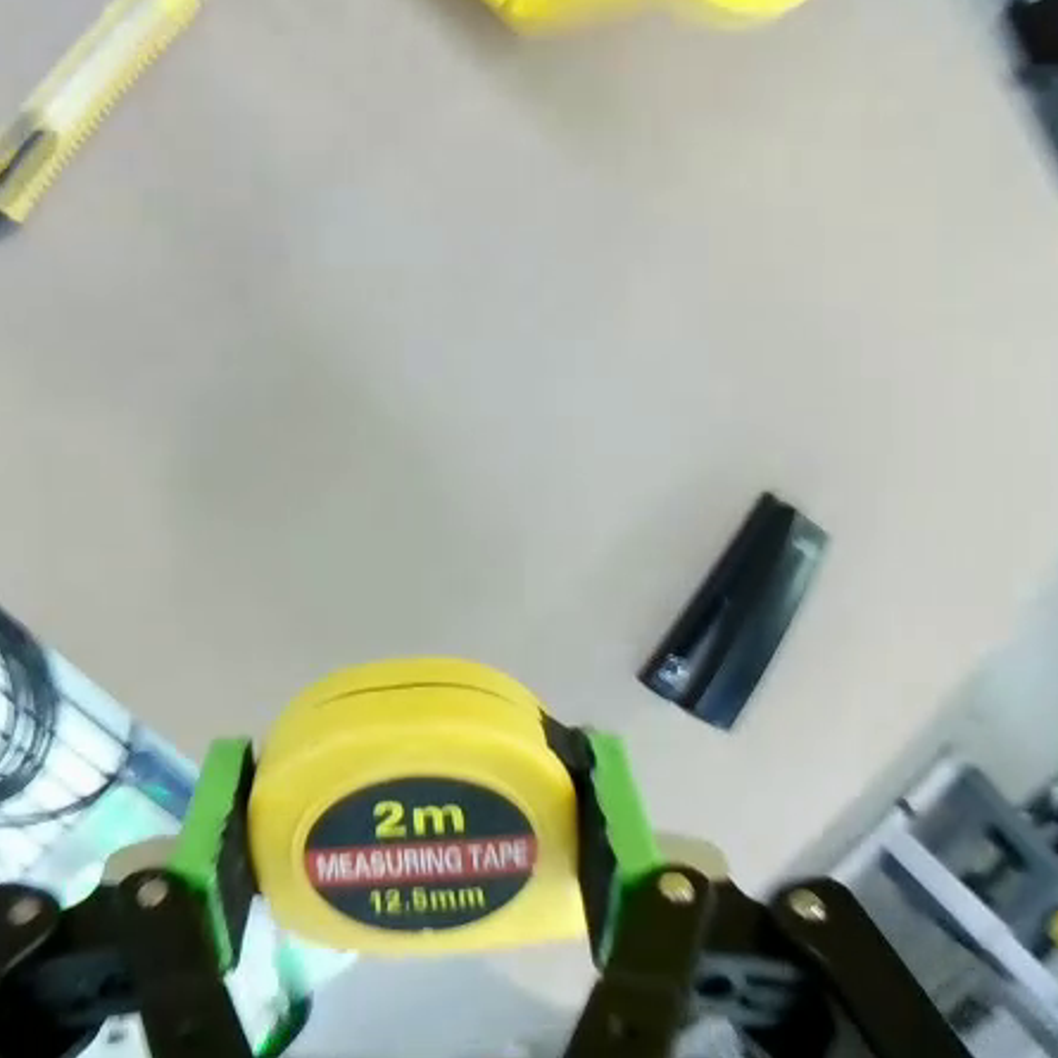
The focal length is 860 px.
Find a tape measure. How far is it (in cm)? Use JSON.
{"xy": [412, 823], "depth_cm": 12.4}
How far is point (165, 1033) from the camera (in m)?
0.08
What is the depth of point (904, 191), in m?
0.39
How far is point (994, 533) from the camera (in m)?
0.46
